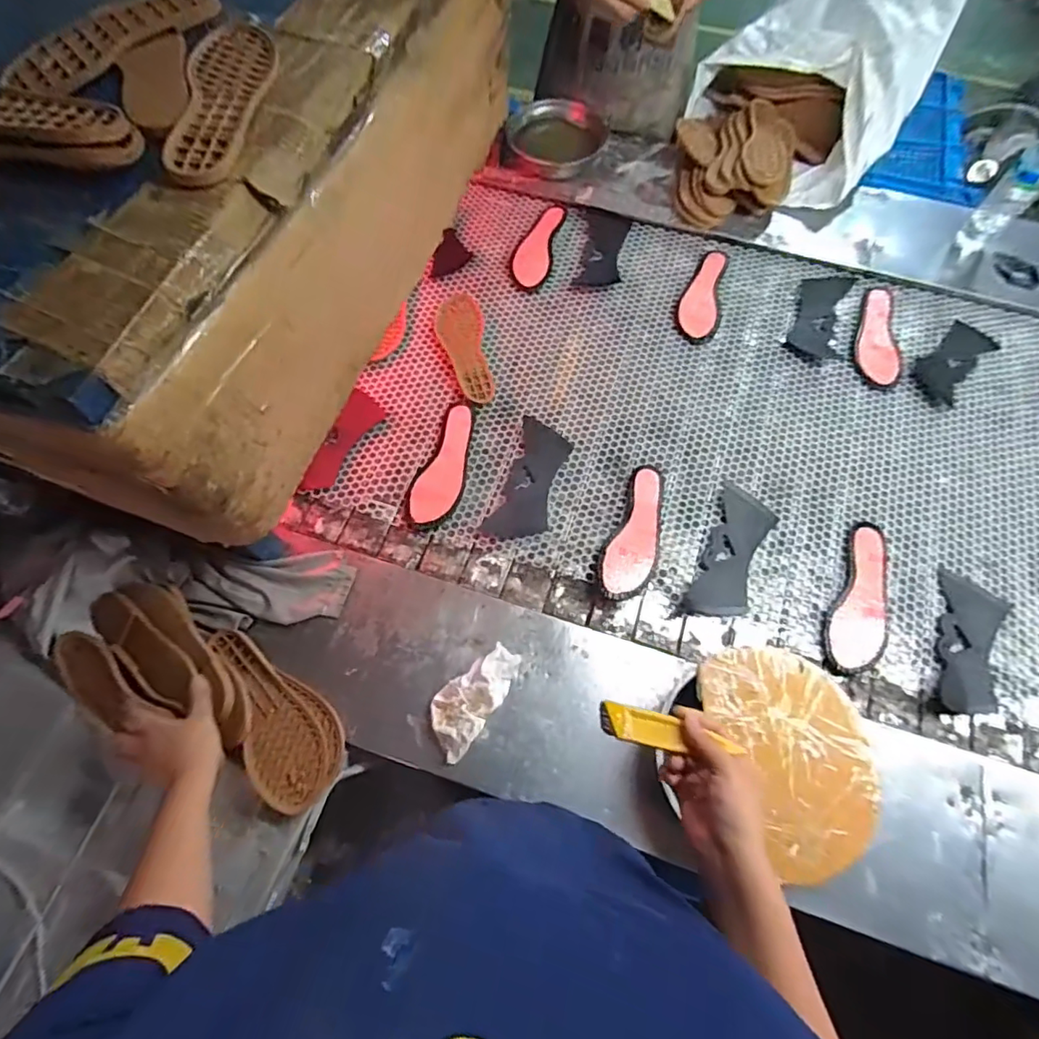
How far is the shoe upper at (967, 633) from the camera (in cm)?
75.0
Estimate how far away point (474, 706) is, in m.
0.670
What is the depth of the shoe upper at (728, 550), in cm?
81.0
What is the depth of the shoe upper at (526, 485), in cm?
86.4
